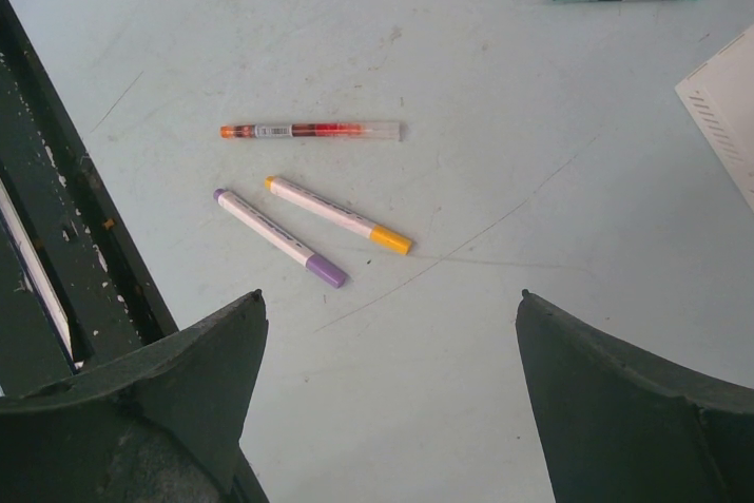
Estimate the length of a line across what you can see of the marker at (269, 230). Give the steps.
Actual span ≈ 12.3 cm
Opposite edges: (214, 192), (343, 282)
Span in pixels = √((343 − 214)² + (282 − 192)²) = 157 px
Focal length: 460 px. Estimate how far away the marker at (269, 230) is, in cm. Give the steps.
Distance = focal length × actual span ÷ span in pixels = 460 × 12.3 ÷ 157 = 36.0 cm
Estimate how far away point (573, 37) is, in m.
0.350
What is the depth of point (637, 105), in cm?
34.3
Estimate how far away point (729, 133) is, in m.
0.315
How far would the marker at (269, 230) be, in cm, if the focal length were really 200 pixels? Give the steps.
Distance = focal length × actual span ÷ span in pixels = 200 × 12.3 ÷ 157 = 15.7 cm
